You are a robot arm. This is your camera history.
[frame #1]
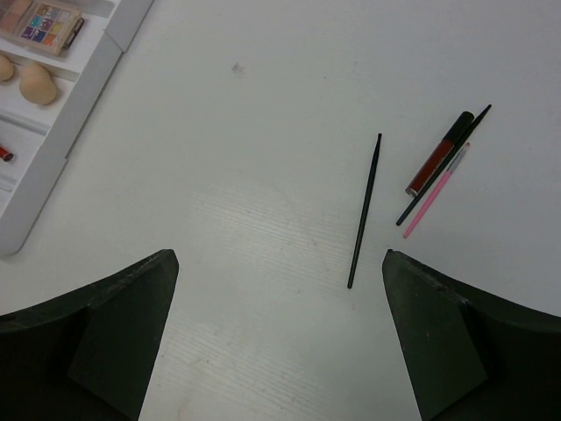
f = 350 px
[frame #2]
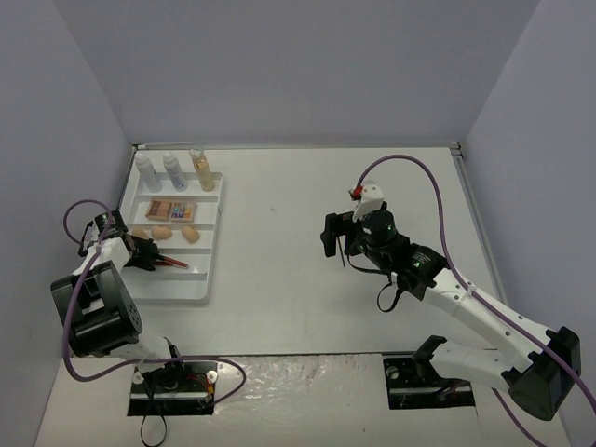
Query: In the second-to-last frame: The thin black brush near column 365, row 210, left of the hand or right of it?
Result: right
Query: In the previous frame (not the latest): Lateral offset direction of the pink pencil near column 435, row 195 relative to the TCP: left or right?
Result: right
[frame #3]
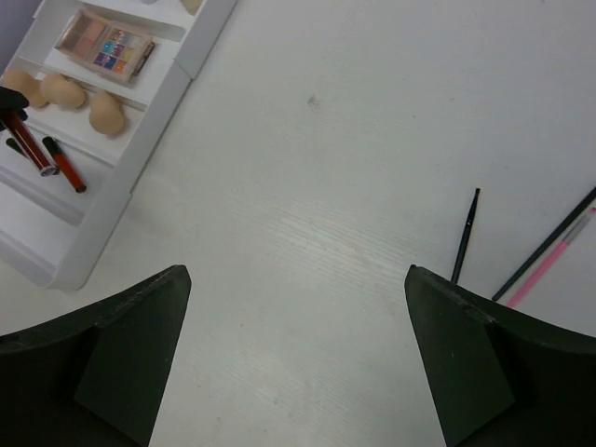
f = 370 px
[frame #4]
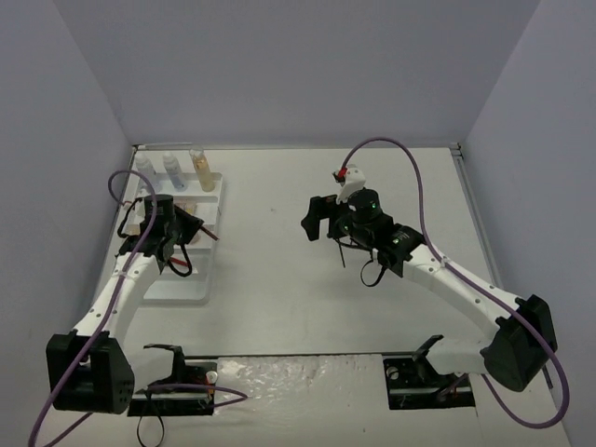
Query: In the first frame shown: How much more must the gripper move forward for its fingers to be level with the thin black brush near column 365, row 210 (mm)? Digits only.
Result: 144
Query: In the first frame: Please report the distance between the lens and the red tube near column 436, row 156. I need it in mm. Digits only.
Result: 340
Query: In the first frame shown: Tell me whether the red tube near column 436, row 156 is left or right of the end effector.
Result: right
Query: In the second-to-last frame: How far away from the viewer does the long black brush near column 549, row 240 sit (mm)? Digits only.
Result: 300
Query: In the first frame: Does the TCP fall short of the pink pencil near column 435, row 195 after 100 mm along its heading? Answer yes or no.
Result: Yes.
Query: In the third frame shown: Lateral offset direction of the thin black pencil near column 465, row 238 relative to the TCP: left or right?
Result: right
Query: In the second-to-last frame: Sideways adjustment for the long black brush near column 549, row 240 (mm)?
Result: right 210
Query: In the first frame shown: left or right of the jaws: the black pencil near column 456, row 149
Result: right
